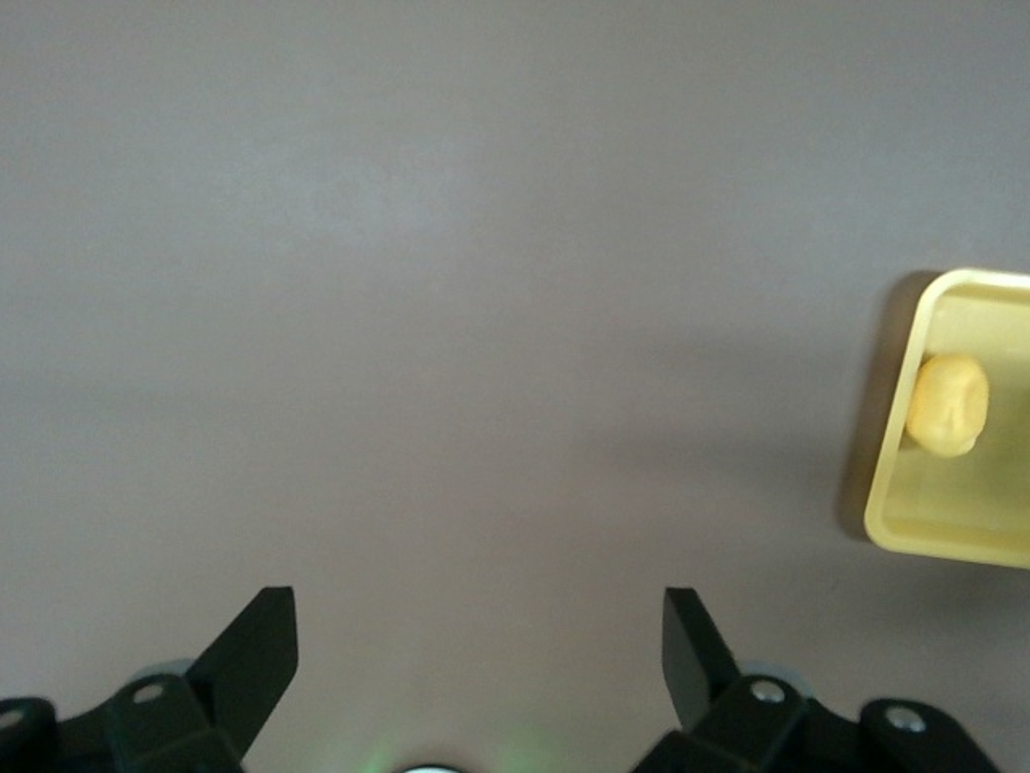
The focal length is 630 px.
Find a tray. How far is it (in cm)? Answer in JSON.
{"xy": [895, 467], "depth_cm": 58.9}
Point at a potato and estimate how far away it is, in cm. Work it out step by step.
Location: (948, 405)
Edges: (936, 454), (961, 354)
Span in pixels = √((961 - 936)² + (454 - 354)²) = 103 px
Real span ≈ 9.0 cm
Distance from the camera = focal length × real span / span in pixels = 630 × 9.0 / 103 = 55.0 cm
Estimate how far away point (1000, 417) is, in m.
0.574
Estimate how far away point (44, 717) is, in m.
0.104
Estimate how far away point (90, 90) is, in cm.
56.6
